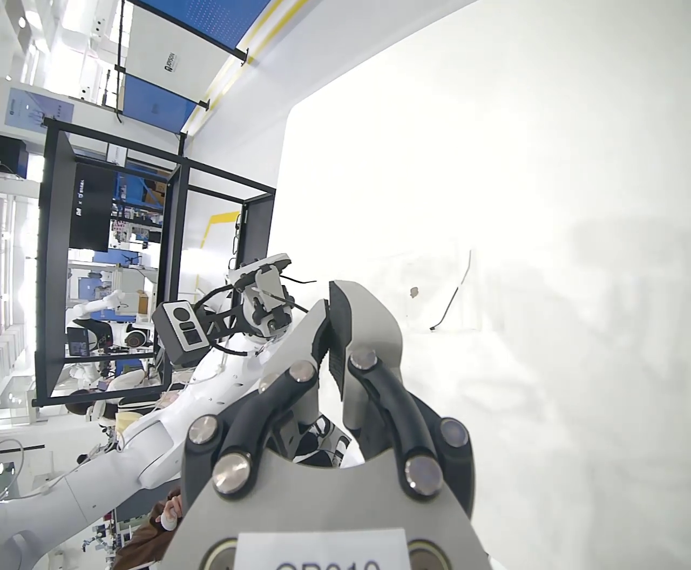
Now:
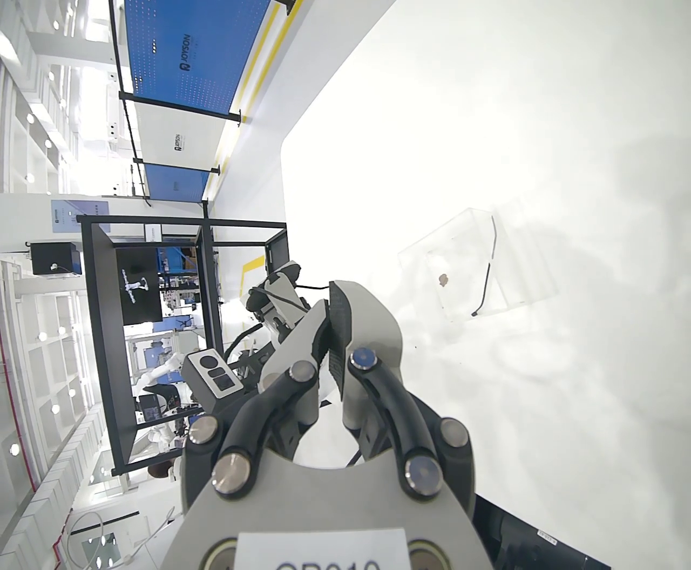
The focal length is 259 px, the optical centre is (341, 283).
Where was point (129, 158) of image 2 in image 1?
[110, 63]
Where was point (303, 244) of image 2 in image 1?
[287, 217]
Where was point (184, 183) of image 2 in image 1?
[165, 107]
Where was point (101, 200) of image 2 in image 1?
[66, 101]
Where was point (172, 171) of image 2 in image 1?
[155, 91]
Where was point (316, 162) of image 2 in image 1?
[322, 141]
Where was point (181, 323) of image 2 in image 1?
[126, 258]
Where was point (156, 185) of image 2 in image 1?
[133, 101]
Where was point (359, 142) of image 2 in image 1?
[371, 138]
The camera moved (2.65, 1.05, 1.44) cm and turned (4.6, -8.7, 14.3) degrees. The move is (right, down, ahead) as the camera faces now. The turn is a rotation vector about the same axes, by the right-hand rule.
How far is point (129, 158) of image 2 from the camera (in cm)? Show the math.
Same point in image 1: (110, 63)
Lens distortion: too large to triangulate
Estimated depth ≈ 337.0 cm
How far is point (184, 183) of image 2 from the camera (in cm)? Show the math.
Same point in image 1: (165, 107)
Lens distortion: too large to triangulate
Estimated depth ≈ 337.9 cm
